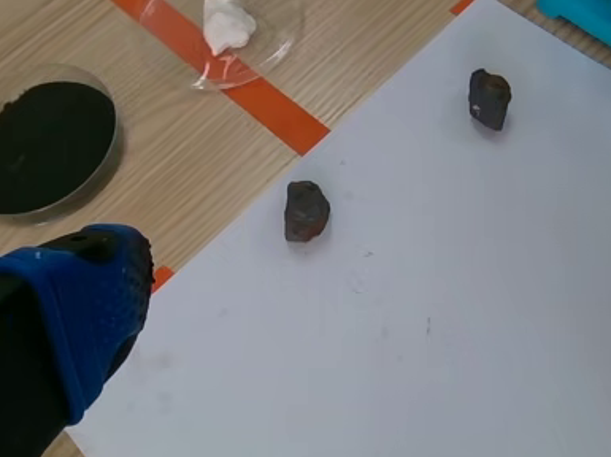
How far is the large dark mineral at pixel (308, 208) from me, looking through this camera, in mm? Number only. 269
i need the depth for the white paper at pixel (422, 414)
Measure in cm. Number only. 24.9
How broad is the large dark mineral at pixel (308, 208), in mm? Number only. 19
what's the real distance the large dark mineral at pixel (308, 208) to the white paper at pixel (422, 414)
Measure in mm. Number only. 98
